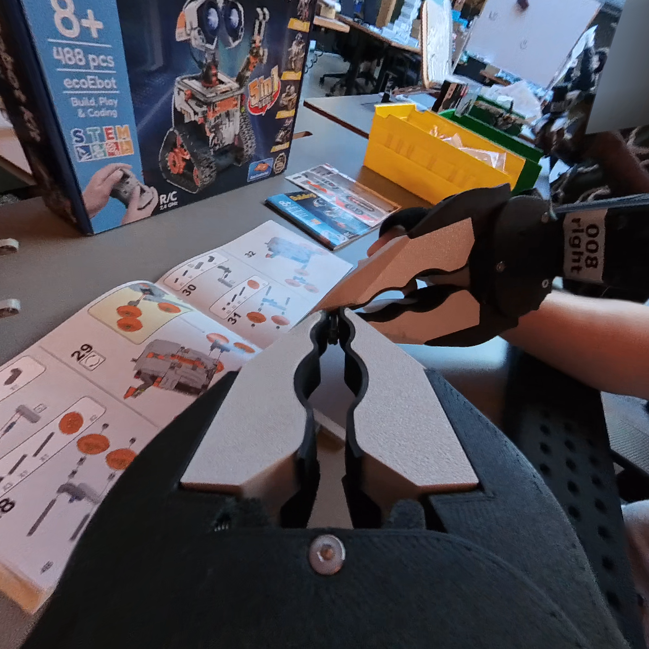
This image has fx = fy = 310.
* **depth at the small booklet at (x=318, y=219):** 0.44 m
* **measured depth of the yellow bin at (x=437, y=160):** 0.57 m
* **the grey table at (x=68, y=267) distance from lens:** 0.27 m
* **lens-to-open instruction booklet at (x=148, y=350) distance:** 0.22 m
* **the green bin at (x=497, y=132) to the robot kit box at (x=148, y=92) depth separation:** 0.60 m
